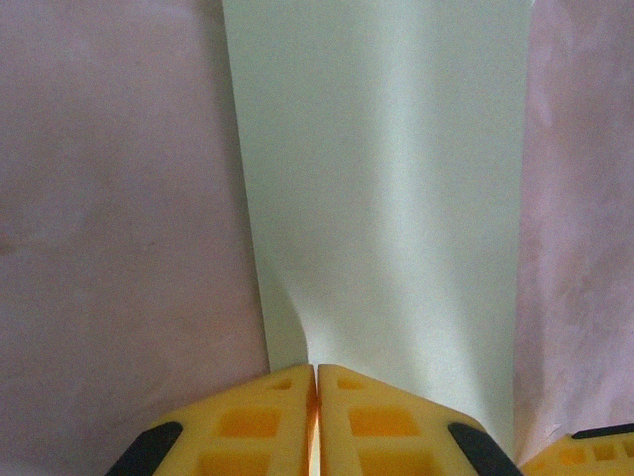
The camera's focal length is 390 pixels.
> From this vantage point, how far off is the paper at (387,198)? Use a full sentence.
From where the picture was taken, the paper at (387,198) is about 96 millimetres away.
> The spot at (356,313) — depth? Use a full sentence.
The spot at (356,313) lies at roughly 98 millimetres from the camera.
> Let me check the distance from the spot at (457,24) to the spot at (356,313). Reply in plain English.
Straight-line distance, the spot at (457,24) to the spot at (356,313): 78 millimetres.
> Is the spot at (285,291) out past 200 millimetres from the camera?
No.
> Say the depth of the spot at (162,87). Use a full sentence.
The image puts the spot at (162,87) at a depth of 64 millimetres.
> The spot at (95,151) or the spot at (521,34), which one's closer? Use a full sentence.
From the camera's viewpoint, the closer of the spot at (521,34) and the spot at (95,151) is the spot at (95,151).
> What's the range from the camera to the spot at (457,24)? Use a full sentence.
From the lens, the spot at (457,24) is about 98 millimetres away.
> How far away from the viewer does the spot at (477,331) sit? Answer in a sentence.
The distance between the camera and the spot at (477,331) comes out to 130 millimetres.
